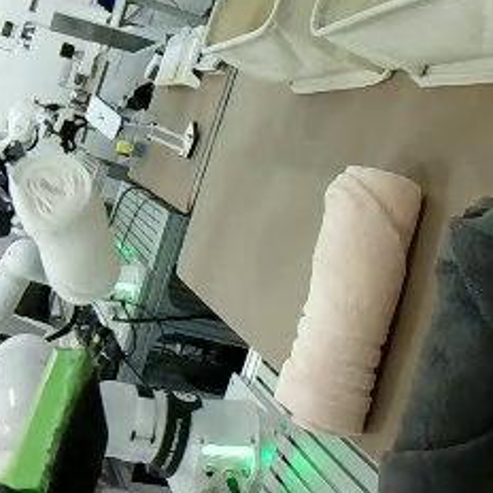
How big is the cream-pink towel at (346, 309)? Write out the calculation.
Actual size ≈ 21.4 cm
Edges: (316, 429), (382, 170)
Apparent size = sqrt((382 - 316)^2 + (429 - 170)^2) = 267 px
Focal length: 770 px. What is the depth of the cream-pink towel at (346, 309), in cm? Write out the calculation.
Depth = focal length * actual size / apparent size = 770 * 21.4 / 267 = 61.7 cm
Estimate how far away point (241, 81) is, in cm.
128.6
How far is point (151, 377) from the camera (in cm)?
226.0
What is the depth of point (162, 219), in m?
2.291
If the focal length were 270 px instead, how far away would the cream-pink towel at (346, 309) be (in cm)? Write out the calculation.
Depth = focal length * actual size / apparent size = 270 * 21.4 / 267 = 21.6 cm
